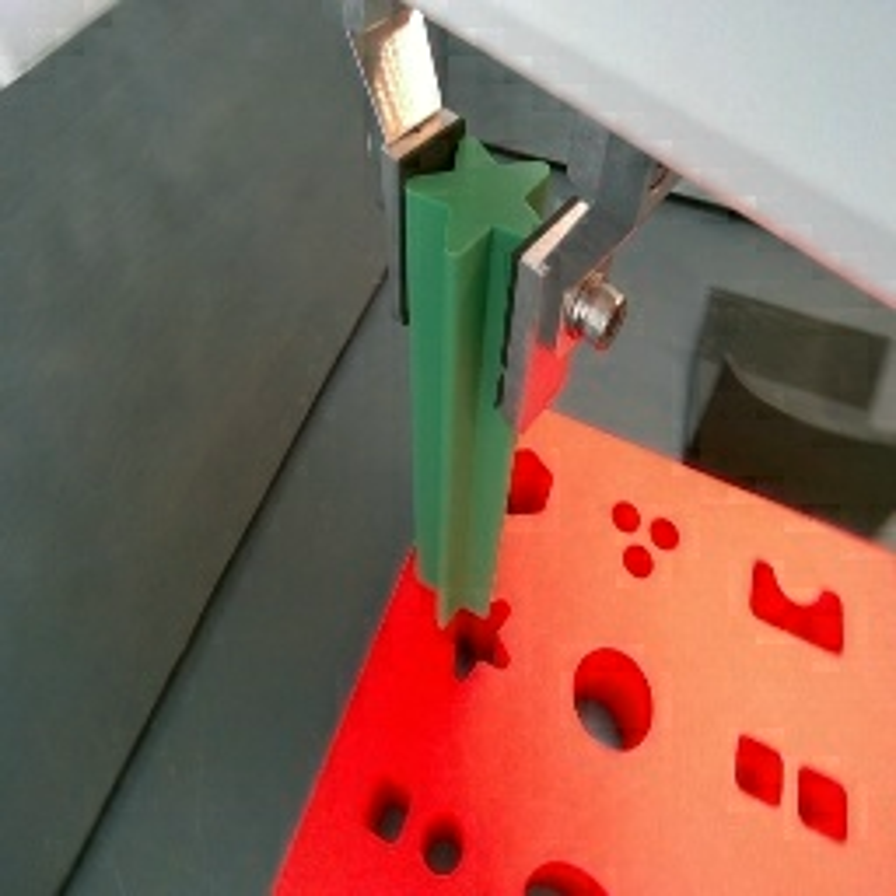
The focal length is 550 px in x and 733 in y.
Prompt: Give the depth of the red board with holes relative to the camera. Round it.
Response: 0.24 meters.

